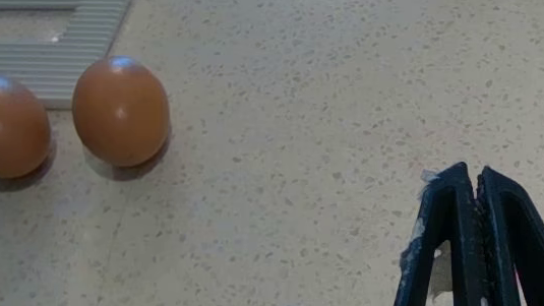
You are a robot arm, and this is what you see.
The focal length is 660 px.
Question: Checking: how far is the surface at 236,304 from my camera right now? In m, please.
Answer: I'd say 0.292 metres.

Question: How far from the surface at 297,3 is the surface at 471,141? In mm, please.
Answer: approx 147 millimetres

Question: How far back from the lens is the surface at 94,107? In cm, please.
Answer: It's roughly 33.9 centimetres from the lens.

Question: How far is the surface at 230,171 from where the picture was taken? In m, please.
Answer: Approximately 0.338 metres.

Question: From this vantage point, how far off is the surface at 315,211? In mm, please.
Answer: Depth: 311 millimetres.

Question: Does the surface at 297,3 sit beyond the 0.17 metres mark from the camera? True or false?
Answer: true

